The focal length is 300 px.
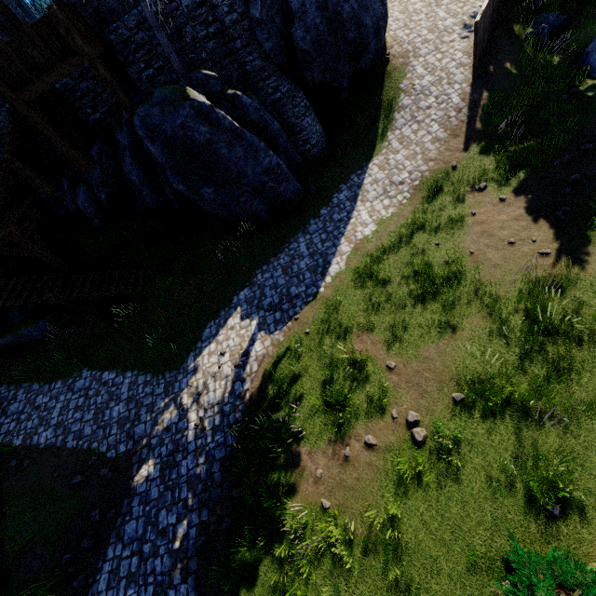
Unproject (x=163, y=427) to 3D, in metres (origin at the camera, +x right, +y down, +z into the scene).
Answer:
(-4.48, 4.32, 9.91)

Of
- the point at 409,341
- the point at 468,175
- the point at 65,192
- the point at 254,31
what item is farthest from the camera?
the point at 65,192

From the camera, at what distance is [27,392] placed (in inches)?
484

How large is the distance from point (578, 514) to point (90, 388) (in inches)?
577

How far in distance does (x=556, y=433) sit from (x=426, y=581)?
12.6ft

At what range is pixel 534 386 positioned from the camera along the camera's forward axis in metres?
6.54

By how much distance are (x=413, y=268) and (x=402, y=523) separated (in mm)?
6791

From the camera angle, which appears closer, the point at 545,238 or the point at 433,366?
the point at 433,366

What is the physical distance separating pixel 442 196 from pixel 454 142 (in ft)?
8.77

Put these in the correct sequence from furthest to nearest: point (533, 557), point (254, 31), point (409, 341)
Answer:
1. point (254, 31)
2. point (409, 341)
3. point (533, 557)

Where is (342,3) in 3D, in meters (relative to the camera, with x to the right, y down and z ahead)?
(1.71, -11.38, 11.51)

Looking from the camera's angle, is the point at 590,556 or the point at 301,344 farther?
the point at 301,344

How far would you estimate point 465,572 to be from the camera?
17.9 feet

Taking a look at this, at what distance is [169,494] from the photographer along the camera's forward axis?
8.51 metres

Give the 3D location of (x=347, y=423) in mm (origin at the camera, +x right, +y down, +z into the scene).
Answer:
(1292, 3248, 7727)

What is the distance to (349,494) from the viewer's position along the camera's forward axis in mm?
6820

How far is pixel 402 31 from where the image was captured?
1508cm

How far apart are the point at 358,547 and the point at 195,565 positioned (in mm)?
4088

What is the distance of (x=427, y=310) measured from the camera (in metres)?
8.63

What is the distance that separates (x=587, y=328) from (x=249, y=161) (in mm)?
11710

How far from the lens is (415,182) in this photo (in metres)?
11.6

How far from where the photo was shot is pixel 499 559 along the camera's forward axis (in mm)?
5152

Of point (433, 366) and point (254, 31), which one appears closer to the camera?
point (433, 366)
